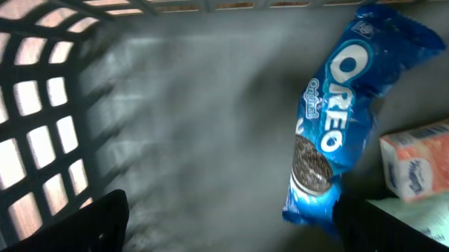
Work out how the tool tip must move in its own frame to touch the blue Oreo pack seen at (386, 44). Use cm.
Right: 10.3 cm, up: 4.8 cm, forward: 9.2 cm.

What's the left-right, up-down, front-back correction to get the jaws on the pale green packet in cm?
Right: 16.9 cm, down: 8.6 cm, forward: 7.2 cm.

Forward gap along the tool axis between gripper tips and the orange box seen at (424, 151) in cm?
~8.6 cm.

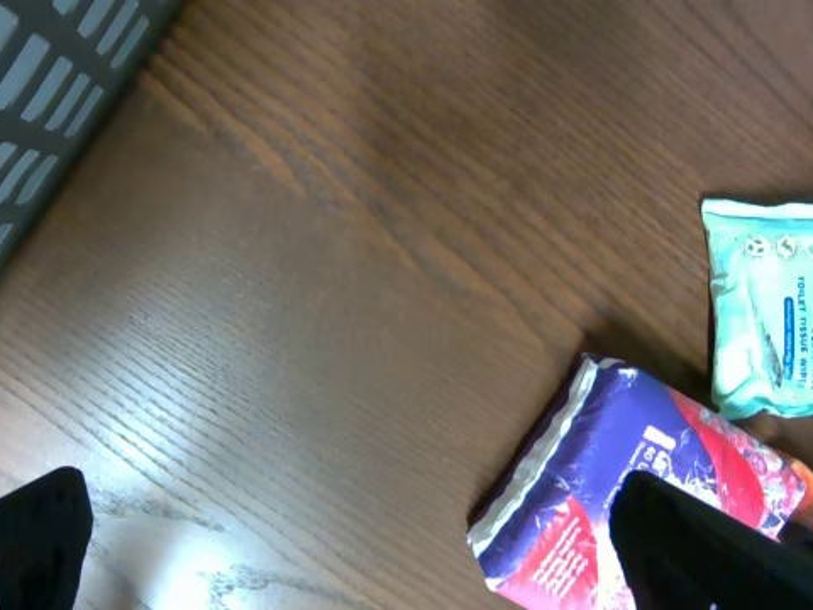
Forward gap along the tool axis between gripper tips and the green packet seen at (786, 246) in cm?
~21.6 cm.

